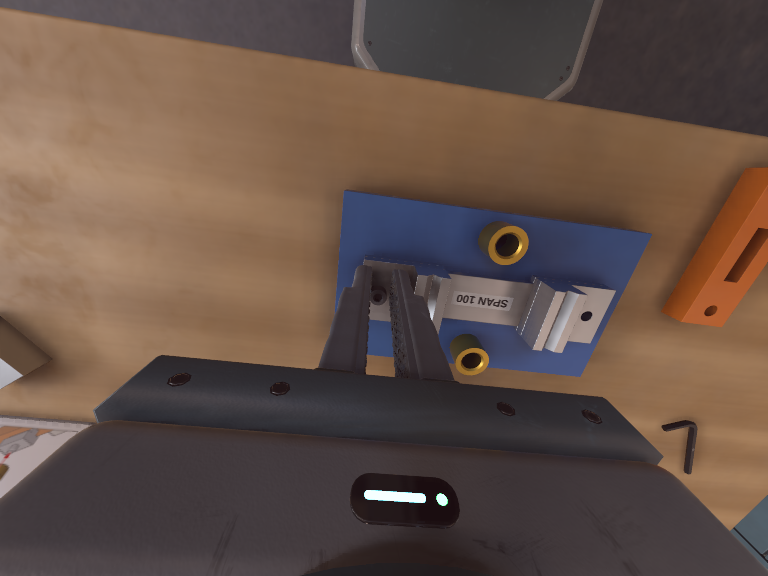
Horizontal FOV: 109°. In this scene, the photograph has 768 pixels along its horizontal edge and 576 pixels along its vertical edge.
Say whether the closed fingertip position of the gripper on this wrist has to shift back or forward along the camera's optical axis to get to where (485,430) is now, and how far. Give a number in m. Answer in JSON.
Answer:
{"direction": "back", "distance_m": 0.143}

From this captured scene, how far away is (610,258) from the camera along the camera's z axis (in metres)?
0.222

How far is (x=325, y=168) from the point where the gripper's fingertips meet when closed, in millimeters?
98

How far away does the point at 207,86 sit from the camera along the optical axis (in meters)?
0.192

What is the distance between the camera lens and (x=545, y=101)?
0.650ft

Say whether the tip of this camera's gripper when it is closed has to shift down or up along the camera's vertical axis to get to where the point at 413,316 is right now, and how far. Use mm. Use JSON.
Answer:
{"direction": "down", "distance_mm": 18}

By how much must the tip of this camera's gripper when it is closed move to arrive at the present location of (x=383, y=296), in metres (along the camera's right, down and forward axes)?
(0.002, 0.011, -0.004)

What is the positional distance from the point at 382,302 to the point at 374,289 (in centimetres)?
1.2

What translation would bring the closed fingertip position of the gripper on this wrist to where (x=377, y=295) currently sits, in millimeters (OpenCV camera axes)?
(-2, 10, 1)

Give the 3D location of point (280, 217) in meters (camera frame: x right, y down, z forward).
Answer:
(-0.085, -0.058, 0.227)

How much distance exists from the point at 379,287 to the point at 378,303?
12 millimetres

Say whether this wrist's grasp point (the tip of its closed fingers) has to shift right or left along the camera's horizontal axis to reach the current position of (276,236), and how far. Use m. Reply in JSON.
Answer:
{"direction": "left", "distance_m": 0.088}

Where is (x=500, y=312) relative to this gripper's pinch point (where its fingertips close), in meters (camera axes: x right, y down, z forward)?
(0.100, 0.025, 0.023)

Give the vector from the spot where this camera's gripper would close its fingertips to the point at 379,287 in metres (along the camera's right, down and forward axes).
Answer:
(-0.001, 0.004, -0.002)

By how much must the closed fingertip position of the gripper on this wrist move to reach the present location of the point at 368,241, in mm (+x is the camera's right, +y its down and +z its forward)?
(-10, -32, 6)

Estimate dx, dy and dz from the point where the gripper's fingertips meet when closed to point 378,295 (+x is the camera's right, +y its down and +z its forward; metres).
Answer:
(-0.002, 0.010, 0.001)

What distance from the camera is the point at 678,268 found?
248 mm

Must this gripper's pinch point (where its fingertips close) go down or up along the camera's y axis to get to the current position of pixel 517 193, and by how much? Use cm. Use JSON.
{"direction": "up", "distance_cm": 7.2}

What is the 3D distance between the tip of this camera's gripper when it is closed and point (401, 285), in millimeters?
37
